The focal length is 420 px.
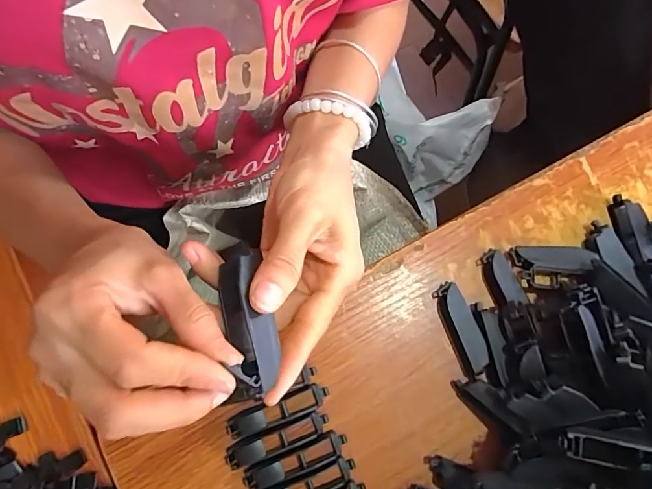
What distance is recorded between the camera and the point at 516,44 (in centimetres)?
71.0

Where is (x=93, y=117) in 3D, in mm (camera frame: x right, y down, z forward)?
(-136, -75, 247)

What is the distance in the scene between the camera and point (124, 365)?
0.159 metres

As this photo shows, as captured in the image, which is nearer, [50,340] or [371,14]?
[50,340]

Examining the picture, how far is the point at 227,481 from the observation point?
31.5 cm

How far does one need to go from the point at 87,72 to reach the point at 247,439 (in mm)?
255

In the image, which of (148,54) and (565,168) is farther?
(565,168)

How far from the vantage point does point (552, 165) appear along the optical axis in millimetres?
368

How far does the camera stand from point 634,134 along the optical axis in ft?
1.231

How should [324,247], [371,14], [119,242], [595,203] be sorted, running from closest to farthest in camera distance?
1. [119,242]
2. [324,247]
3. [371,14]
4. [595,203]

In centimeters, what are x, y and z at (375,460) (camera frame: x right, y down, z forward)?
(3.7, 16.3, 31.7)

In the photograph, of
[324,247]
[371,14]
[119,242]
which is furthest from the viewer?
[371,14]

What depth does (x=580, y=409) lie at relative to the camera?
28.6cm

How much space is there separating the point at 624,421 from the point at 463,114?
0.468m

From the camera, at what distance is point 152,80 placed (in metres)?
0.223

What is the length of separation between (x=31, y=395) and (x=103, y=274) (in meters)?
0.223

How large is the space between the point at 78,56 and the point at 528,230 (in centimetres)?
33.8

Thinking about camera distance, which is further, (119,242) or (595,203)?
(595,203)

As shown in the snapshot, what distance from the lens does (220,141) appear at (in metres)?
0.289

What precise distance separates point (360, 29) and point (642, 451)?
328 mm

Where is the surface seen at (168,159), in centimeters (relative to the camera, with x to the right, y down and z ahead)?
(-10.9, -5.9, 29.3)

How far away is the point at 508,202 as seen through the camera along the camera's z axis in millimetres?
361

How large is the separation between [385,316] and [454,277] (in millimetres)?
66
